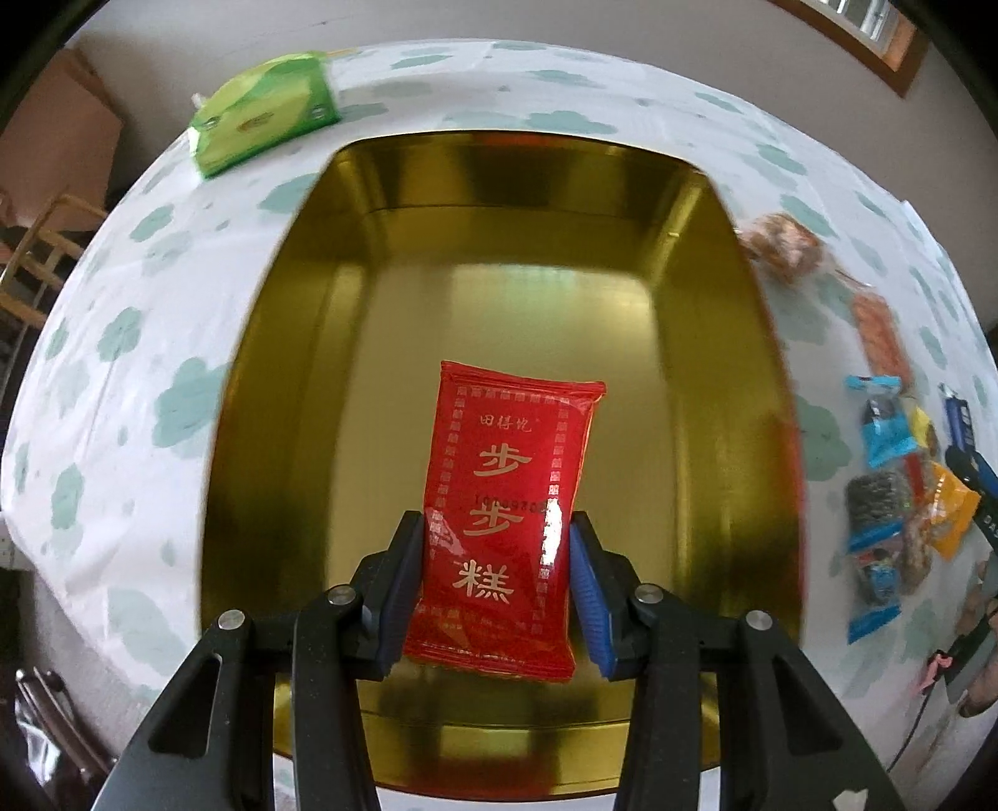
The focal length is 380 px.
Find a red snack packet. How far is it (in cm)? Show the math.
Location: (507, 587)
Edges: (424, 511), (567, 530)
Span in pixels = sqrt((567 - 424)^2 + (530 - 511)^2) = 144 px
True span ≈ 4.2 cm
Depth = focal length * true span / span in pixels = 380 * 4.2 / 144 = 11.1 cm
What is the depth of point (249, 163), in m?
0.212
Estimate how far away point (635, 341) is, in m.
0.159
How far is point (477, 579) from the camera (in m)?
0.102
